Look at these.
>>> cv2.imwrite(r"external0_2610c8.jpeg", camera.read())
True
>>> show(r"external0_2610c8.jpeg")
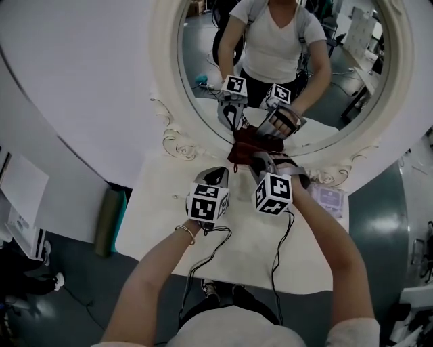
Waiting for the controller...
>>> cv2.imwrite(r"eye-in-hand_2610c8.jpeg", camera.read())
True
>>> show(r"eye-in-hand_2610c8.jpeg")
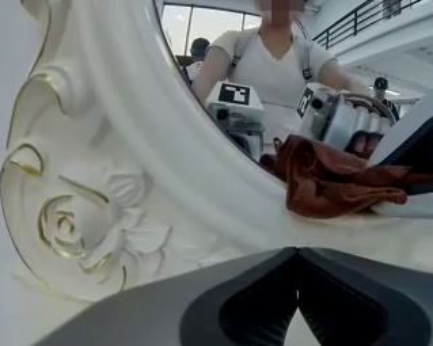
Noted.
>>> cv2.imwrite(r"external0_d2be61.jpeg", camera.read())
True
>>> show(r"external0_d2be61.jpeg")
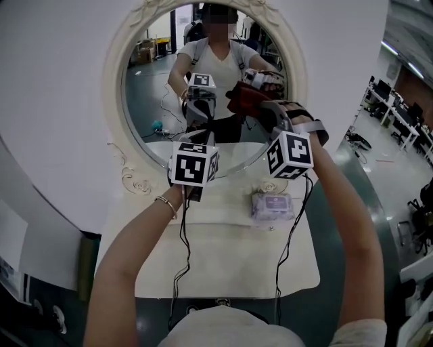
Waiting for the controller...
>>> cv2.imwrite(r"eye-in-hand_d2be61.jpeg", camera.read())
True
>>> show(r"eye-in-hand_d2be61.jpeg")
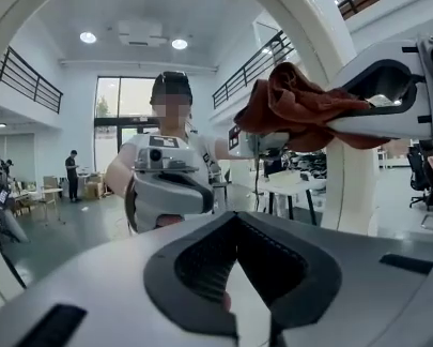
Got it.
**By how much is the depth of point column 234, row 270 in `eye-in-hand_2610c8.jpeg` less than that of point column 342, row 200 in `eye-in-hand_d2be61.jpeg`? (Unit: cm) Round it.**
13

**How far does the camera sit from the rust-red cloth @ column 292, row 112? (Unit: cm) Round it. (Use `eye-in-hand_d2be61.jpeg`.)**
12

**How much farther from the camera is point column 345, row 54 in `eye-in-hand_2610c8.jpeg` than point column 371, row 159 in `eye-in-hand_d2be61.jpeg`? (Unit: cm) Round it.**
314

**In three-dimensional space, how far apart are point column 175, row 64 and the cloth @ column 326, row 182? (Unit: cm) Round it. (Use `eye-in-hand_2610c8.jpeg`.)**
13

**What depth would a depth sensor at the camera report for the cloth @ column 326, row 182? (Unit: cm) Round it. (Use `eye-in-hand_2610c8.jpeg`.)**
12

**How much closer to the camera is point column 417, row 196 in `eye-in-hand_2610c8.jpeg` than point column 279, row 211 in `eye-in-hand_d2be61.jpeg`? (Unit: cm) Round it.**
288

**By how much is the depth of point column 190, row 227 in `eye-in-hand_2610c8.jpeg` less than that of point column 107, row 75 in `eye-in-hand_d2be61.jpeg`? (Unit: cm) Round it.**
473

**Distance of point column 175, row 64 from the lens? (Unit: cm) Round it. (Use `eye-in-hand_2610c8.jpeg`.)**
14

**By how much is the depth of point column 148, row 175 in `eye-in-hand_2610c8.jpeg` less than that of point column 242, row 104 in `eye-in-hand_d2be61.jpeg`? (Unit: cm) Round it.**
429

